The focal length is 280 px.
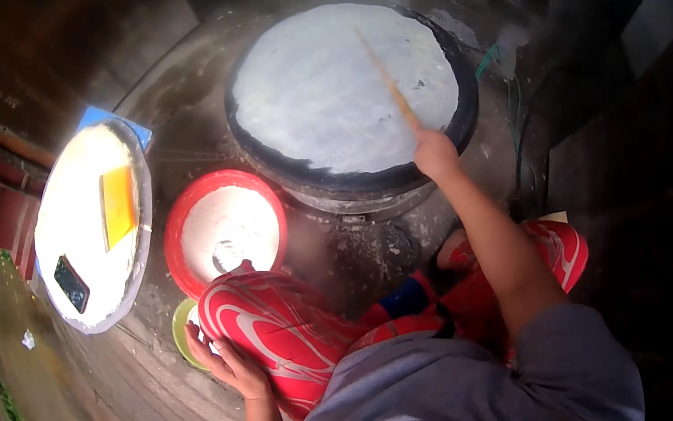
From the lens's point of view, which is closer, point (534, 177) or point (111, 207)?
point (111, 207)

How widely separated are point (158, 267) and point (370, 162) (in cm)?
76.9

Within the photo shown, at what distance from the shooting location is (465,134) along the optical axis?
20.67 inches

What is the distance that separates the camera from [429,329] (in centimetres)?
37.5

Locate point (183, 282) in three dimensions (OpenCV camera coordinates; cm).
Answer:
(-40.8, 19.8, 64.4)

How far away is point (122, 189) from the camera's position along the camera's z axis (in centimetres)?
48.3

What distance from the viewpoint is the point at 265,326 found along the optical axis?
1.163ft

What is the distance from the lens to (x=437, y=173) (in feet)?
1.293

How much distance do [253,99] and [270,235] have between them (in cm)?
35.4

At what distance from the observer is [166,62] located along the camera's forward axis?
99.6cm

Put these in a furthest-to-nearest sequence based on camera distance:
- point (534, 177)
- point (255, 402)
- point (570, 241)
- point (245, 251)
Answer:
point (534, 177) → point (245, 251) → point (570, 241) → point (255, 402)

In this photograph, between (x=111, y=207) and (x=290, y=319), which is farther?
(x=111, y=207)

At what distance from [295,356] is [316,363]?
0.036m

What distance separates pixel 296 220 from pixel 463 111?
517 millimetres

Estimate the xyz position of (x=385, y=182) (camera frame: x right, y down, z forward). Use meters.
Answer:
(0.091, -0.052, 0.504)

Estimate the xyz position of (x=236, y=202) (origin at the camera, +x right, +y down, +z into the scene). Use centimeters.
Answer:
(-28.4, -2.2, 75.2)

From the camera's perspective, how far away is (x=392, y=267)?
759mm

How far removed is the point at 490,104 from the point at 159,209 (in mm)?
1289

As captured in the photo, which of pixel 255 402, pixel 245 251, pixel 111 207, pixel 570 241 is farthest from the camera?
pixel 245 251

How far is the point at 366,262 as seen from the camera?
2.503 feet

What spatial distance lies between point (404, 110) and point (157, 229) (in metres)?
0.847

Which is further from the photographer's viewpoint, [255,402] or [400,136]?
[400,136]

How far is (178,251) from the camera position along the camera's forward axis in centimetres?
69.5
